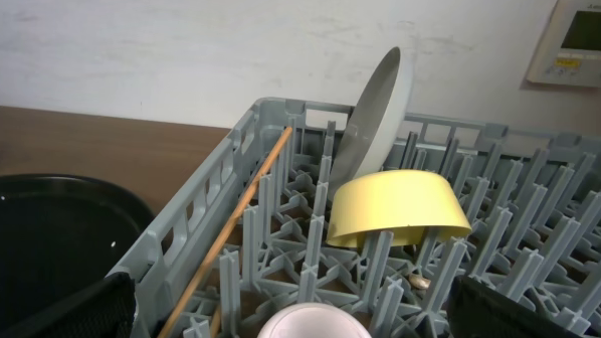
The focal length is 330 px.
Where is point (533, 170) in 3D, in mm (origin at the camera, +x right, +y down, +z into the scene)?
(309, 2, 441)

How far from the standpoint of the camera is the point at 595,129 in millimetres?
586

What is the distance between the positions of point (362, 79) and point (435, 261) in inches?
13.70

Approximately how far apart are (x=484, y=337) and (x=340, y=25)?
0.534 meters

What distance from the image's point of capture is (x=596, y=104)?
1.859ft

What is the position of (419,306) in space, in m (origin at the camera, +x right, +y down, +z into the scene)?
(0.102, 0.118, 0.281)

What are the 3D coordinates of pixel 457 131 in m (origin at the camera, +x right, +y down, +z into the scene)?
(0.228, -0.055, 0.479)

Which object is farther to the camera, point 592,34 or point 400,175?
point 592,34

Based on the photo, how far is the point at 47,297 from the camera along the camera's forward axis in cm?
27.1

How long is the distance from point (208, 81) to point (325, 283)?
439mm

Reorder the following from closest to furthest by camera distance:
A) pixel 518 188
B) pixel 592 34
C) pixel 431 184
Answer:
pixel 431 184
pixel 518 188
pixel 592 34

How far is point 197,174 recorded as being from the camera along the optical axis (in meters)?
0.280

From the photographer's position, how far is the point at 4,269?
0.958 feet

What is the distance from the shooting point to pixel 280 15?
53.5cm

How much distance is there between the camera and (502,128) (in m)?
0.463

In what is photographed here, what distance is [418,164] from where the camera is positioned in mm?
491

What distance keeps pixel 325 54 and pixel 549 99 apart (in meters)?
0.391

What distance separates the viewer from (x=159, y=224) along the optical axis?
8.62 inches

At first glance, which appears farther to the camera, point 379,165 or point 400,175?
point 379,165

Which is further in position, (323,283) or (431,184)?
(323,283)

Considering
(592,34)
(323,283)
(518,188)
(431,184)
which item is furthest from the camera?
(592,34)

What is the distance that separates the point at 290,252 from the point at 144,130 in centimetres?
42.3

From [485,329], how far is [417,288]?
24.4 cm
